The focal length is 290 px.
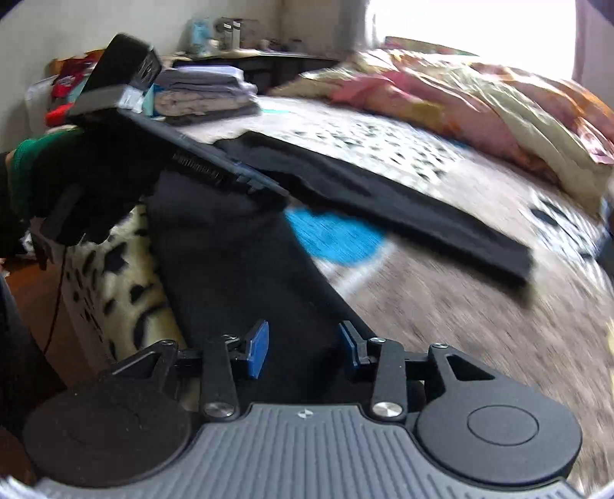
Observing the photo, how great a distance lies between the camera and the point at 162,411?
0.167ft

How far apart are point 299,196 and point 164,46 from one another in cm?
183.1

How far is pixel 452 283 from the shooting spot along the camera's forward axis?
0.216m

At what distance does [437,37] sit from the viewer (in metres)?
1.216

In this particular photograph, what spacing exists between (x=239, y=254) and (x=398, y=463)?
0.633 ft

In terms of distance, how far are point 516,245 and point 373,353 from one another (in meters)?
0.274

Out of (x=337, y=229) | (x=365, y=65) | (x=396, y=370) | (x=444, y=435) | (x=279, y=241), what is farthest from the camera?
(x=365, y=65)

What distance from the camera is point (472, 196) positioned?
36.9 centimetres

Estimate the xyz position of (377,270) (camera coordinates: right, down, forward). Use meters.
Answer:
(0.059, 0.009, 0.225)

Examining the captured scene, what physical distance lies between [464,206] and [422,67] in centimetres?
86.7

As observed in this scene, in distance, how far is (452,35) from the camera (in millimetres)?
1157

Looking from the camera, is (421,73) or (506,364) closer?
(506,364)

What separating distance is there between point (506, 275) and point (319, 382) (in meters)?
0.208

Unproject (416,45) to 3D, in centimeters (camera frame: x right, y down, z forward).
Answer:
(69.6, -132.6, 130.4)

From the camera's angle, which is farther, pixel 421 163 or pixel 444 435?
pixel 421 163

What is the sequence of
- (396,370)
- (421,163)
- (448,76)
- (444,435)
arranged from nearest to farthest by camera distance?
1. (444,435)
2. (396,370)
3. (421,163)
4. (448,76)

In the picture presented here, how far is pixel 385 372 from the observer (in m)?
0.072

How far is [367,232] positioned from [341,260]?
52 mm

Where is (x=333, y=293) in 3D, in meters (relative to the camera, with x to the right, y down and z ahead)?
(0.020, 0.023, 0.191)

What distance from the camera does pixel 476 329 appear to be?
0.178 metres

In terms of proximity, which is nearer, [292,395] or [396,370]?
[396,370]

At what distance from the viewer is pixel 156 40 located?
1203mm

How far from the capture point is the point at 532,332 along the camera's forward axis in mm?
173
